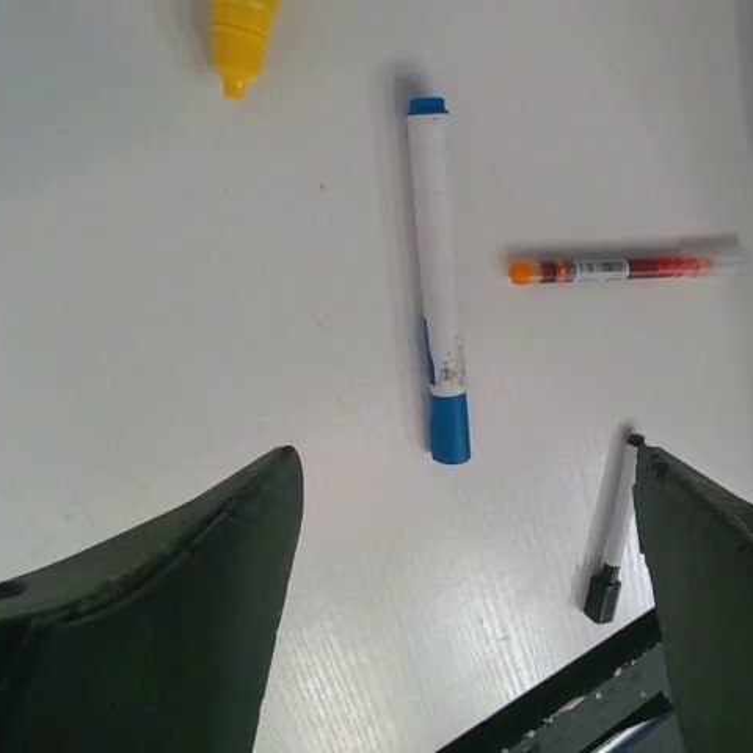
To be in line with the yellow highlighter at pixel 232,30, the fingertips should slide 7.1 cm to the left.
The left/right displacement of the blue-capped marker at pixel 427,118 relative to the tool tip is 1.5 cm to the left.
The blue-capped marker at pixel 427,118 lies ahead of the gripper tips, along the gripper axis, by 14.3 cm.
